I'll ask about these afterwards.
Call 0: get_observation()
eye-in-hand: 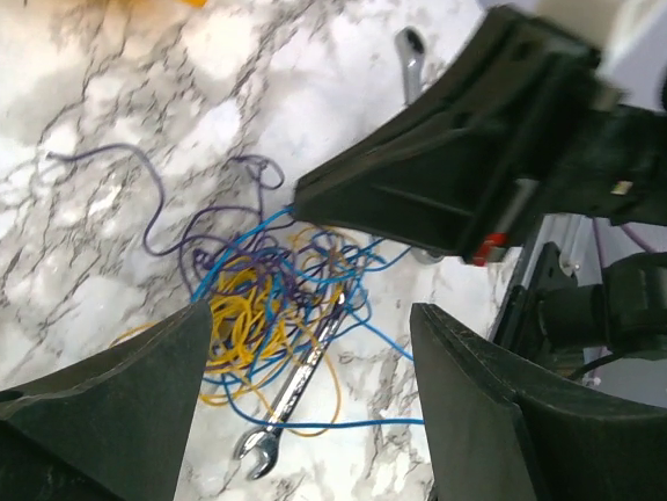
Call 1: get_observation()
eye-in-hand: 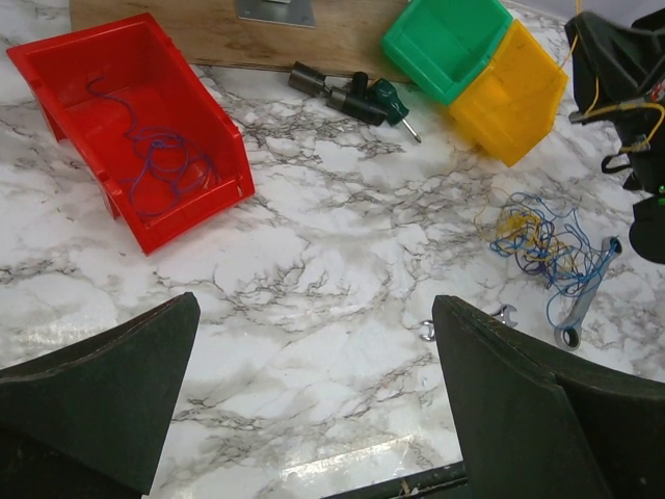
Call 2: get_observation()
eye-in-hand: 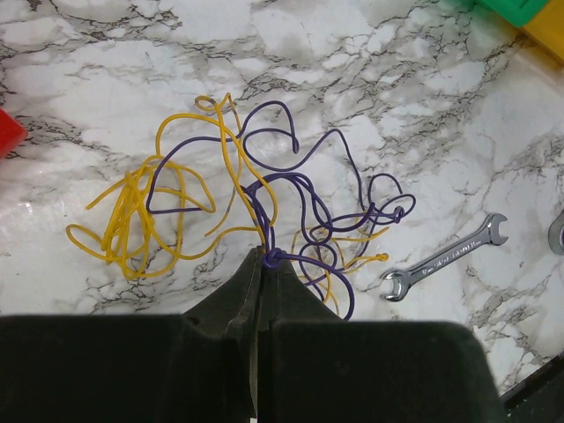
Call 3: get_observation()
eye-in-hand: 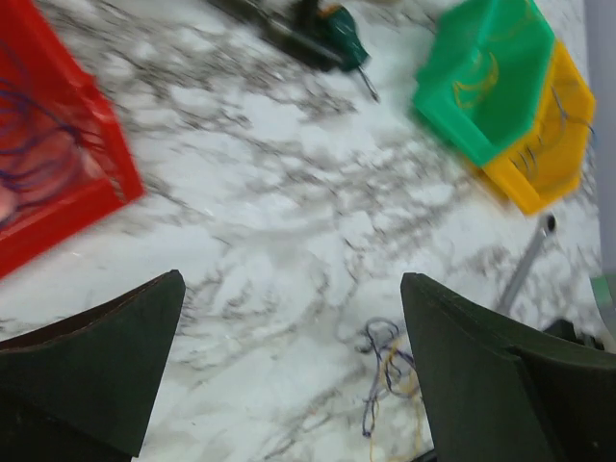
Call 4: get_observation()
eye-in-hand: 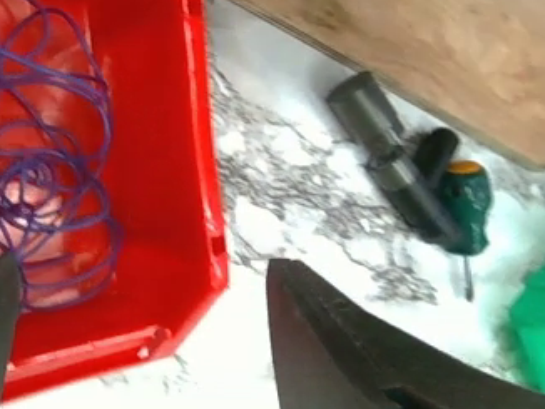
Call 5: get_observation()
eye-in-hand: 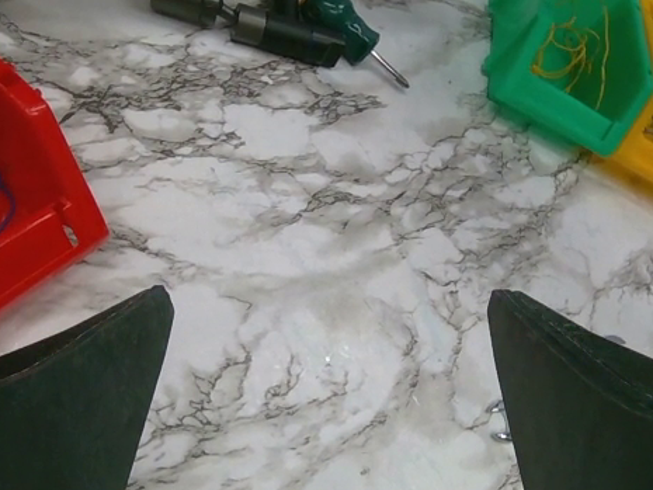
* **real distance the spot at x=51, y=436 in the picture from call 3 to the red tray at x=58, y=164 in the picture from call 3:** 22.4cm
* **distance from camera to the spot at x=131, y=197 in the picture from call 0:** 24.5cm
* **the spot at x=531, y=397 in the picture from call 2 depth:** 32.5cm
